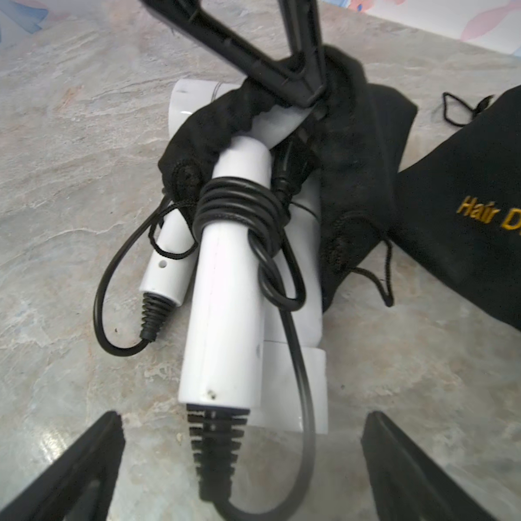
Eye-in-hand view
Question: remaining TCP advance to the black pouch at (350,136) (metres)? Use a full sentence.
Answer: The approach-axis offset between the TCP and the black pouch at (350,136) is 0.099 m.

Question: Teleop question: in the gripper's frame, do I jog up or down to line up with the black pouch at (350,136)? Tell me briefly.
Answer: Move the gripper up.

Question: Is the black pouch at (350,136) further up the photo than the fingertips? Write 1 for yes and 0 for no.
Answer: 1.

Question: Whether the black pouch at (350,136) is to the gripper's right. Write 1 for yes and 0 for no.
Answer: 1

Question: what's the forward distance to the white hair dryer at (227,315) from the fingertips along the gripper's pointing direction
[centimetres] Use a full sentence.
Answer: The gripper's remaining advance to be level with the white hair dryer at (227,315) is 3.7 cm.

